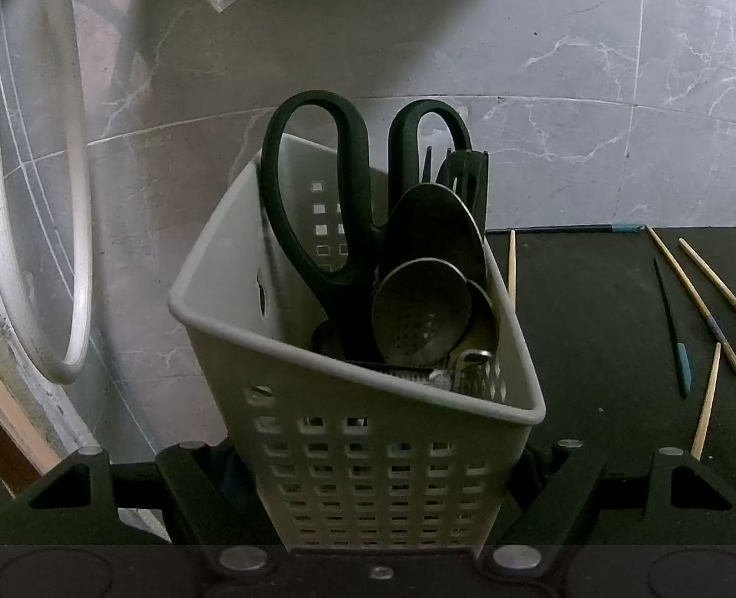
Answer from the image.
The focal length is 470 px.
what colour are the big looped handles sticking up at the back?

The looped handles are black.

Along the viewing direction, how far away is the spot at (317, 527) in centimeters?

12.8

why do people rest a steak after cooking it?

Resting lets the juices settle so less runs out when it's cut.

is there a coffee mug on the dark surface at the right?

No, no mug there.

checking depth order, the perforated grey caddy at (376, 462) or the spot at (75, 195) nearer the camera?

perforated grey caddy at (376, 462)

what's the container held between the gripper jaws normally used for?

It's normally used for holding and draining utensils.

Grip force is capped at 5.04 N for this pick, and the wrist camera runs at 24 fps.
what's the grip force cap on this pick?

The grip force cap is 5.04 N.

What is the Euclidean distance between the perforated grey caddy at (376, 462) and the spot at (712, 173) in centimeters?

53.5

